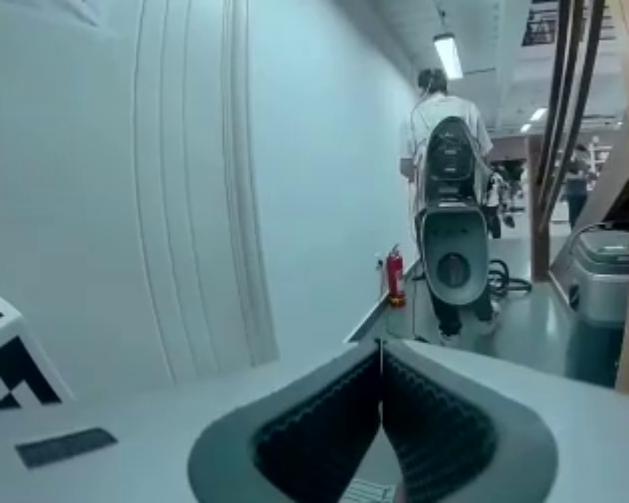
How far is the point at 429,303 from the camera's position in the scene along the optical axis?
267.4 centimetres

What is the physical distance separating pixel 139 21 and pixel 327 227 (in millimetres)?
1413

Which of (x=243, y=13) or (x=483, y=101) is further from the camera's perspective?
(x=483, y=101)

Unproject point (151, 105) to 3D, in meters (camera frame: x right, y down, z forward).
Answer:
(-0.538, -0.436, 0.865)

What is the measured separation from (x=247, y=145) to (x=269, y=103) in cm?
31.2

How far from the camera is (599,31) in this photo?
2.181 feet

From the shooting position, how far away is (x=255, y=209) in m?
1.266

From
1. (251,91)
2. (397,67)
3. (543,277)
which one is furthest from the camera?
(397,67)

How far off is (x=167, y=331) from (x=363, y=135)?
1955 mm

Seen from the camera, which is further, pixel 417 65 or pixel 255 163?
pixel 417 65

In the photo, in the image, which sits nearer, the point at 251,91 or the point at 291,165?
the point at 251,91

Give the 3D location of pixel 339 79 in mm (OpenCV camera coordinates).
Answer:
(140, -1199, 1894)

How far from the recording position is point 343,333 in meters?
2.082

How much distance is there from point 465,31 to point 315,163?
2.943 meters

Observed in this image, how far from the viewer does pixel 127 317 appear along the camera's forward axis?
0.877 m

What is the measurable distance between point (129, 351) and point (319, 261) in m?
1.123

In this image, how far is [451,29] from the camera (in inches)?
106.66

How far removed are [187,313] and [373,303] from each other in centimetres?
174.9

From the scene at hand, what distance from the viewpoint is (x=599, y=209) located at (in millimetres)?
1140

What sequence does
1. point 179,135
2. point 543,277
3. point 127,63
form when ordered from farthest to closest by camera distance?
point 543,277 → point 179,135 → point 127,63

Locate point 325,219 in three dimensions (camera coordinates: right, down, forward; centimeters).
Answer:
(6.4, -19.2, 184.1)

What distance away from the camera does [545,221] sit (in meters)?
2.250

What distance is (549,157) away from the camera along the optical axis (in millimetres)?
1761
